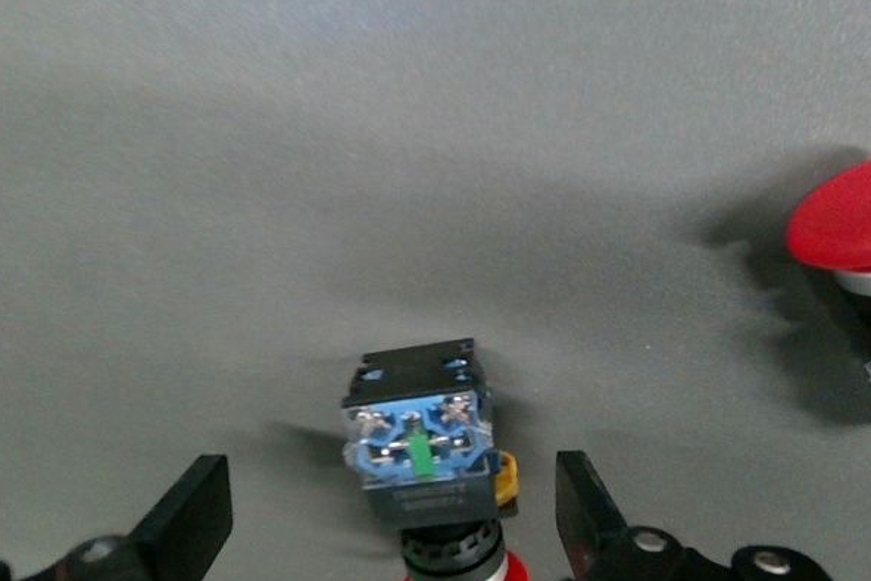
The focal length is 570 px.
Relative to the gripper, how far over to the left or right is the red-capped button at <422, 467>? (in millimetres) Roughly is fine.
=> Right 8 mm
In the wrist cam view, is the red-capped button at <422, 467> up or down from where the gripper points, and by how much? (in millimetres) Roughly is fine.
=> Up 18 mm
